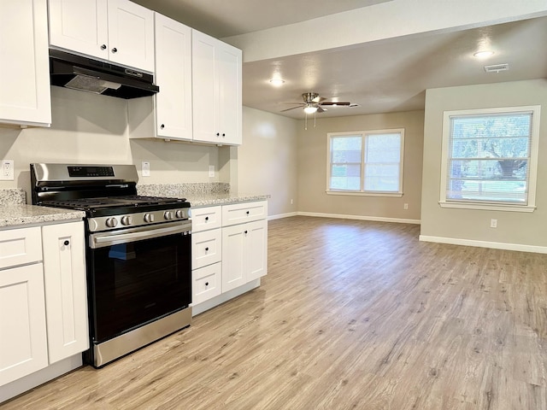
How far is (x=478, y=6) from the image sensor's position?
2725 mm

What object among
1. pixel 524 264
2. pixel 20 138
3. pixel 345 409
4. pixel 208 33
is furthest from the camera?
pixel 524 264

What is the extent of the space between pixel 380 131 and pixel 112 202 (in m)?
7.10

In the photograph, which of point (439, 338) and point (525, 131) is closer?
point (439, 338)

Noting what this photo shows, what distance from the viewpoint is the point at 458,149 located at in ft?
19.1

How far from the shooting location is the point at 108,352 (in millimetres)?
2145

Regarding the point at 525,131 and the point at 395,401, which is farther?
the point at 525,131

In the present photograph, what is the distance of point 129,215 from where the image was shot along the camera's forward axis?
2.17 metres

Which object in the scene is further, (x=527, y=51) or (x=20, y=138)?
(x=527, y=51)

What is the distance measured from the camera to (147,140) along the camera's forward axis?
3.05m

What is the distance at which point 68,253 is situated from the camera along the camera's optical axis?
1.95 m

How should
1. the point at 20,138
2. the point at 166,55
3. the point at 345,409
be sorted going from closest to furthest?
the point at 345,409 < the point at 20,138 < the point at 166,55

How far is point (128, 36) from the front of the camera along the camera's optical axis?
8.23 ft

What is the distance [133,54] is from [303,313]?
2.30 m

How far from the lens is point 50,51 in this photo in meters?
2.10

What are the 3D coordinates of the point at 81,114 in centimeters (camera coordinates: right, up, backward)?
(-134, 64, -259)

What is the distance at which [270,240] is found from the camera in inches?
237

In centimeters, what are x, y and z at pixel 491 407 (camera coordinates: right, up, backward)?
(107, -99, -182)

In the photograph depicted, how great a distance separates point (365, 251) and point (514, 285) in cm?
189

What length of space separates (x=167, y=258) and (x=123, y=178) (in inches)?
30.2

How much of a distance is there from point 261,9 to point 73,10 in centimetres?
149

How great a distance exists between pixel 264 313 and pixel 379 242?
3.53 meters

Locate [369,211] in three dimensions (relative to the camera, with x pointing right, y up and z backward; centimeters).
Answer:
(223, -15, -861)
